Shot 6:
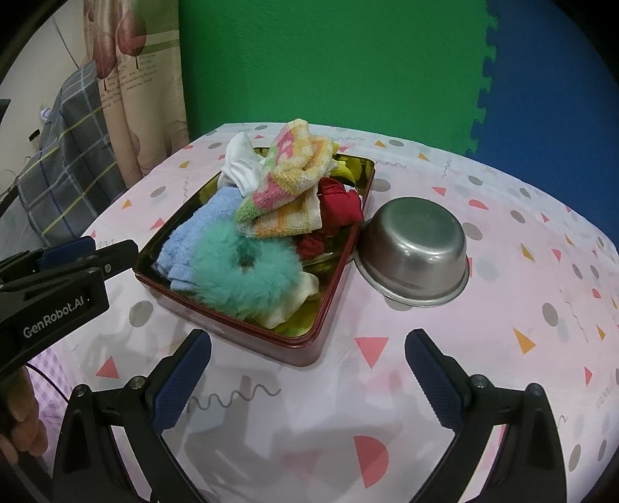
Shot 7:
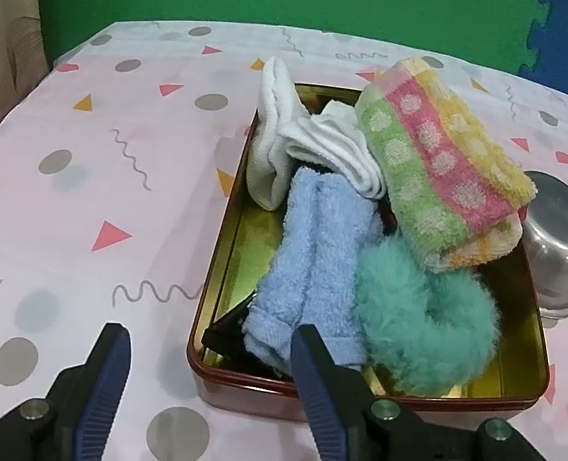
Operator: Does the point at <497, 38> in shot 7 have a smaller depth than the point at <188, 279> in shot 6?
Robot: No
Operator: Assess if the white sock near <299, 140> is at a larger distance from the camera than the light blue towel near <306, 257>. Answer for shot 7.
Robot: Yes
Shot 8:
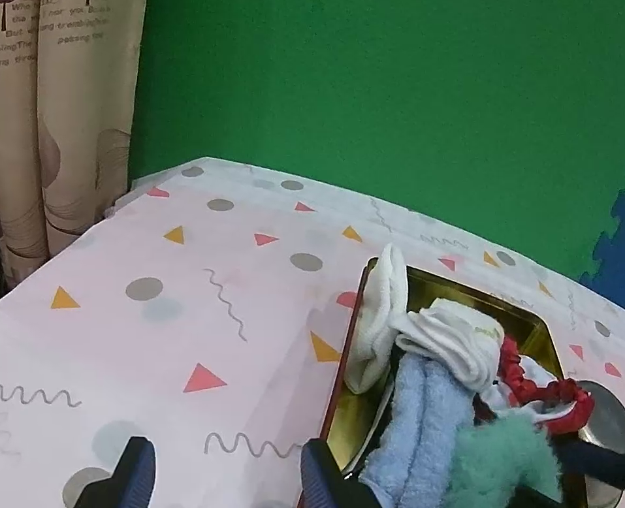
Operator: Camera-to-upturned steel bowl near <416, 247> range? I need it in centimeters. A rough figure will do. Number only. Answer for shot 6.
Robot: 18
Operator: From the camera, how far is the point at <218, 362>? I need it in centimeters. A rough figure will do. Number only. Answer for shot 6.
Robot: 17
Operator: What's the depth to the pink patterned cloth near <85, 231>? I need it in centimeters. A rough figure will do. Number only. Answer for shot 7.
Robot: 25
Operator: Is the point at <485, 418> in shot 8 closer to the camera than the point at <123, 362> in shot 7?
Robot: No
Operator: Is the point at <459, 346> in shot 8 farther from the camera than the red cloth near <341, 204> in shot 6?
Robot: Yes
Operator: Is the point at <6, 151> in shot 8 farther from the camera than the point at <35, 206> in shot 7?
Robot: Yes
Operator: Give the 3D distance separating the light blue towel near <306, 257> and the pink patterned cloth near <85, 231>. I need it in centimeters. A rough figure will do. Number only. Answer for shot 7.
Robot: 16
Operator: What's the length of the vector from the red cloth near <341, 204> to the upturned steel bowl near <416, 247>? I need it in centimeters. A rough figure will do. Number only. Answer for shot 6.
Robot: 7
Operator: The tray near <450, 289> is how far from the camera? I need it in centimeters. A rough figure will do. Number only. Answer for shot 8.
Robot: 33
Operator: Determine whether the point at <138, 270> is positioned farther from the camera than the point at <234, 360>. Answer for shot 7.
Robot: Yes
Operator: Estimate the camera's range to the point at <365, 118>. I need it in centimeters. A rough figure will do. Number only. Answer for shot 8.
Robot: 55
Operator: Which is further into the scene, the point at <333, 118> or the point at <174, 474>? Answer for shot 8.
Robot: point at <333, 118>
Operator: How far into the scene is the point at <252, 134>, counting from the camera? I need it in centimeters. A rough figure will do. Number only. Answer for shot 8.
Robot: 60
